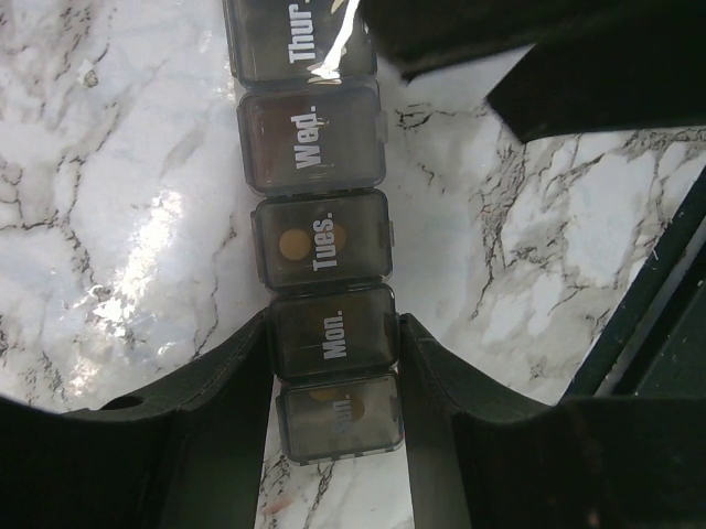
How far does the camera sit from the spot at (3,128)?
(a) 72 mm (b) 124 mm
(b) 124 mm
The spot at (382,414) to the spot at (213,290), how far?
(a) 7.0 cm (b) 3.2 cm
(a) 7.0 cm
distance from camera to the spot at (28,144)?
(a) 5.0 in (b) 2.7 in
(a) 5.0 in
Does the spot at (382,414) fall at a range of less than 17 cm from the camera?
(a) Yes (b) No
(a) Yes
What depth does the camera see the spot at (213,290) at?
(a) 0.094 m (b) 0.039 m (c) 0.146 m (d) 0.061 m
(c) 0.146 m
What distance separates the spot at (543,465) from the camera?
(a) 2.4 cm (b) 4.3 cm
(b) 4.3 cm
